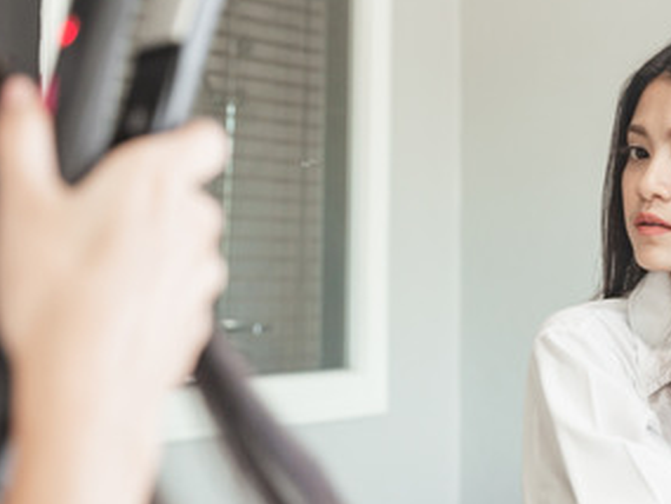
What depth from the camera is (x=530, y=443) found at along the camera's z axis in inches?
59.9

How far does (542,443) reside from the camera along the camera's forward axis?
151cm

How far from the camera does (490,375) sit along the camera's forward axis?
155 cm

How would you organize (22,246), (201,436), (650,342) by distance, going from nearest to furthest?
(22,246), (650,342), (201,436)

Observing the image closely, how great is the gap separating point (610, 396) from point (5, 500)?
0.97 m

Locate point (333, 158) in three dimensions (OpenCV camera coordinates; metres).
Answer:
(0.00, -0.09, 1.65)

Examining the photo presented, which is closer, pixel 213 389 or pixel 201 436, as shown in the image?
pixel 213 389

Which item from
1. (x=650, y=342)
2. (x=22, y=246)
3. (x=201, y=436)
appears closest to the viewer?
(x=22, y=246)

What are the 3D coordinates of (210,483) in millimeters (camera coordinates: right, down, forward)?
(-117, 217, 1665)

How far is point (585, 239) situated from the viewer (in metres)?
1.48

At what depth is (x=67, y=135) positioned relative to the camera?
54 cm

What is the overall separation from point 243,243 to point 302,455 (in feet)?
3.51

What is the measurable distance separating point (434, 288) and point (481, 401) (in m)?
0.11

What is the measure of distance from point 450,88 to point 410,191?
101mm

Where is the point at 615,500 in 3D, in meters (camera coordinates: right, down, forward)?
(0.22, 0.20, 1.43)

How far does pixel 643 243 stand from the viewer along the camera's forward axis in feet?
4.69

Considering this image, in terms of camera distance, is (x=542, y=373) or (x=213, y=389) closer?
(x=213, y=389)

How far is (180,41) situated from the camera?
1.76 ft

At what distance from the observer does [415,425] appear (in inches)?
62.9

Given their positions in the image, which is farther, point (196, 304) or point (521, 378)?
point (521, 378)

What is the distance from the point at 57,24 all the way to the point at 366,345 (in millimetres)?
464

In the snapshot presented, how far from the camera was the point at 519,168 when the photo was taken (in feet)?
5.05

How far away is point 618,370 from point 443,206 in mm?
238
